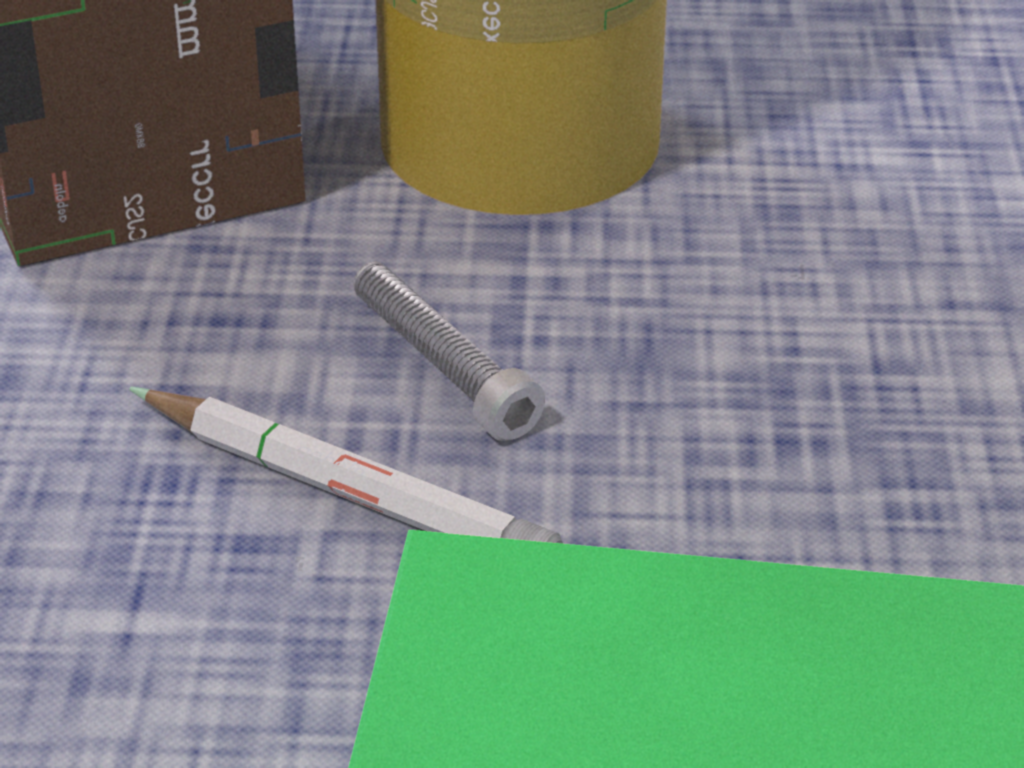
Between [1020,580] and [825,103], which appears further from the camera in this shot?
[825,103]

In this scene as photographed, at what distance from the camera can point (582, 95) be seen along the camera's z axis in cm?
44.2

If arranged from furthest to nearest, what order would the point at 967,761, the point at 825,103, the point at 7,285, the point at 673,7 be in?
1. the point at 673,7
2. the point at 825,103
3. the point at 7,285
4. the point at 967,761

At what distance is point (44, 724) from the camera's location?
1.130ft

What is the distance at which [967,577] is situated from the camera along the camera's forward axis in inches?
14.62

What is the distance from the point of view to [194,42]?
427 mm

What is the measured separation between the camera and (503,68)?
0.436 m

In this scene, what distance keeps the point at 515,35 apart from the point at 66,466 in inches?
4.72

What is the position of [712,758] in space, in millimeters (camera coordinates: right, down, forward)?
(23, 43, 259)

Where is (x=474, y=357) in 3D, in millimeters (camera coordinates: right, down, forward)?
(-7, -5, 402)

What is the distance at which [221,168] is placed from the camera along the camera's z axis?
44.6cm

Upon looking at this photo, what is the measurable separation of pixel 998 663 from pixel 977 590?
0.51 inches

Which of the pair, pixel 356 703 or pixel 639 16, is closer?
pixel 356 703

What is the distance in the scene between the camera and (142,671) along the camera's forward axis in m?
0.354

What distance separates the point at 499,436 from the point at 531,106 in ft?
0.259

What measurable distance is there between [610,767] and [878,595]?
0.045 m

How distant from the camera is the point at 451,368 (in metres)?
0.404
